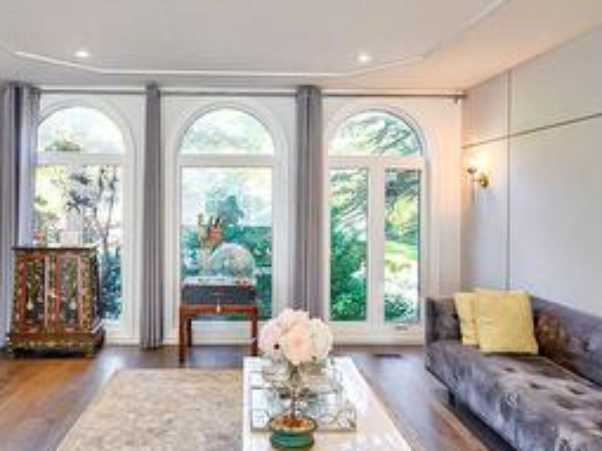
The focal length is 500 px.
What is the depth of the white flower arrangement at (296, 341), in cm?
241.2
